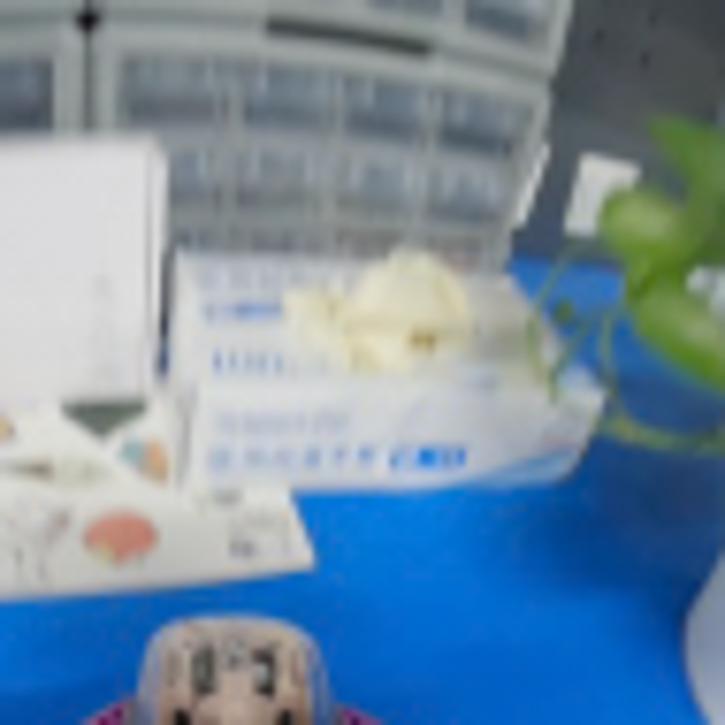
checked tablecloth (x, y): No checked tablecloth visible.
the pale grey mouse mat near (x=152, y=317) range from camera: No pale grey mouse mat visible.
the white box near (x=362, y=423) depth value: 12.3 inches.
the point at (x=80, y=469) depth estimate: 12.0 inches.
